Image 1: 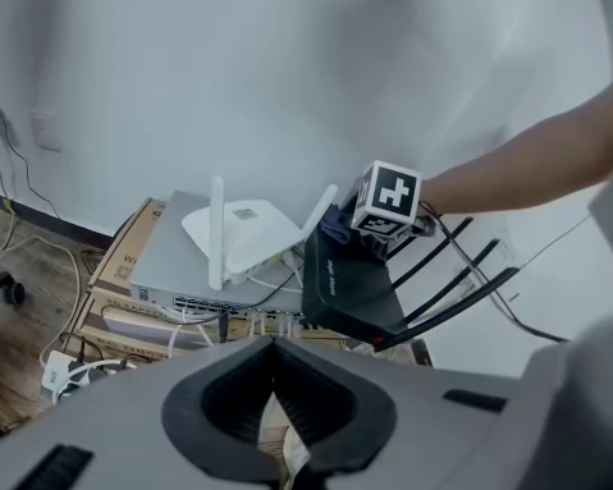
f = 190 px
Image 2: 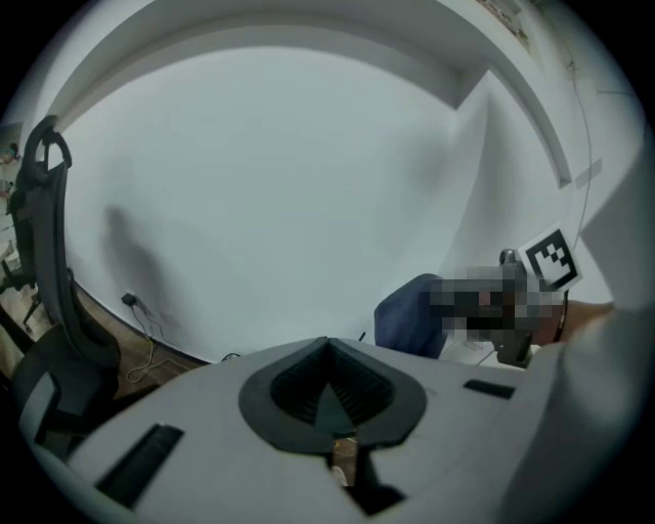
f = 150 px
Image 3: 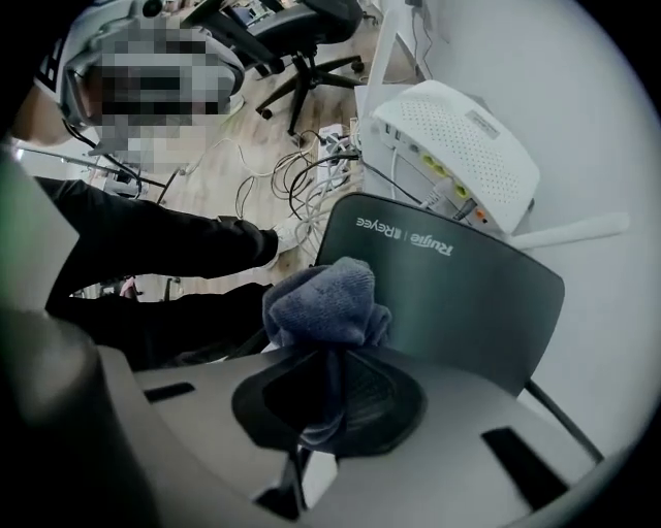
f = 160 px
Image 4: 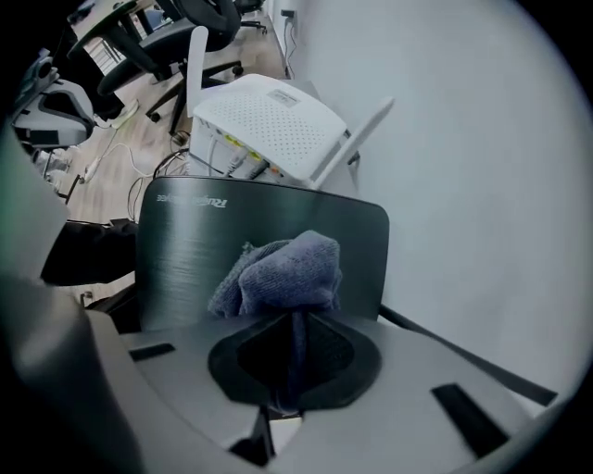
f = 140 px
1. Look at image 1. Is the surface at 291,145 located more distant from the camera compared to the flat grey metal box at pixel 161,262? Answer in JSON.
{"answer": true}
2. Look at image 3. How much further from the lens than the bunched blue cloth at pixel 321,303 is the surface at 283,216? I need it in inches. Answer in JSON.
{"answer_in": 21.1}
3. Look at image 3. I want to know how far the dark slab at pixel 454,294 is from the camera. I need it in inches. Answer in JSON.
{"answer_in": 3.7}
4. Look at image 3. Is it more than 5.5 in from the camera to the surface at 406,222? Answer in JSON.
{"answer": false}
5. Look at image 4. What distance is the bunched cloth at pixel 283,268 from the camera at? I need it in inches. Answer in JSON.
{"answer_in": 3.7}
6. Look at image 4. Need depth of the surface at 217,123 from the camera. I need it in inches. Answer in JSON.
{"answer_in": 4.7}
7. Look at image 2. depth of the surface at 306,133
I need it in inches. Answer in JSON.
{"answer_in": 11.0}
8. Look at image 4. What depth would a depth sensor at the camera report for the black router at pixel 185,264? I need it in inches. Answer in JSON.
{"answer_in": 3.8}
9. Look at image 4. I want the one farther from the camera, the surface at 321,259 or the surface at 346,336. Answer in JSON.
{"answer": "surface at 321,259"}
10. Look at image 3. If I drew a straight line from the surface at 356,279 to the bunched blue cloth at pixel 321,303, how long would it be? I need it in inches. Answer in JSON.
{"answer_in": 1.0}
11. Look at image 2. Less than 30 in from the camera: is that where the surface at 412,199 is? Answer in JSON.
{"answer": true}
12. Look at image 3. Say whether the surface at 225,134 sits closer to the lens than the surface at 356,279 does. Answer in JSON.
{"answer": false}
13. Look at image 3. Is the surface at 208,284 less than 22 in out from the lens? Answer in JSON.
{"answer": false}
